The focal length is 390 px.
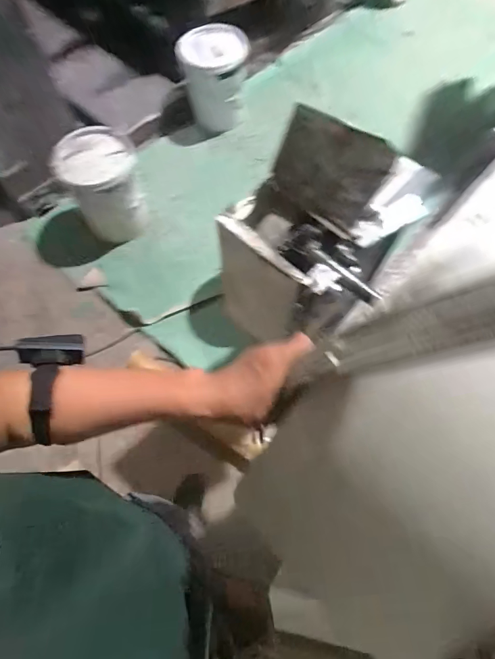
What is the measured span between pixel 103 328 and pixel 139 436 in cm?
49.2

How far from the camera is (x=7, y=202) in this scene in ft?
5.86

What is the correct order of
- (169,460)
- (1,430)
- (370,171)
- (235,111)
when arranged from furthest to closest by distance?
(235,111) > (169,460) > (370,171) > (1,430)

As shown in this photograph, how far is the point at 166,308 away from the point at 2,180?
900 mm

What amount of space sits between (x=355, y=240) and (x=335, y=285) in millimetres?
90

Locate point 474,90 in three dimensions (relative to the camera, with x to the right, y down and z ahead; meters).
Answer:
(1.332, -1.408, 2.265)

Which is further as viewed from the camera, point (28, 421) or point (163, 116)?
point (163, 116)

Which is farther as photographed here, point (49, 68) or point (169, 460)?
point (49, 68)

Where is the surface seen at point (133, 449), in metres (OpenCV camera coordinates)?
(-0.402, 0.423, 1.360)

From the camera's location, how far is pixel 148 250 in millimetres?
1693

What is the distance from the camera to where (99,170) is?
1.57m

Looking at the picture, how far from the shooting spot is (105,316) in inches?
64.18

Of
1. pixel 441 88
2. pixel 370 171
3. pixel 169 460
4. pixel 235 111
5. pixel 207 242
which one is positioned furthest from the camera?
pixel 441 88

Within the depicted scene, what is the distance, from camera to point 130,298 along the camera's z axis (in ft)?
5.57

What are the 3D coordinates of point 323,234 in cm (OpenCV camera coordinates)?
(15.0, -18.7, 76.0)

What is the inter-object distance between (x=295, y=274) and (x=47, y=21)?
243.7cm

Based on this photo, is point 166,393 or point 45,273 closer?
point 166,393

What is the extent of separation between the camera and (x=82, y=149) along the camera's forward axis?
1.52m

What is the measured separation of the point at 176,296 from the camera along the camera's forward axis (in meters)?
1.72

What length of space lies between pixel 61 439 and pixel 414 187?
32.20 inches

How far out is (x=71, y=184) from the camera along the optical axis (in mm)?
1523

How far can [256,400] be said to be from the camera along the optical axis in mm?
414

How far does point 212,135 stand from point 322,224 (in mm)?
1626
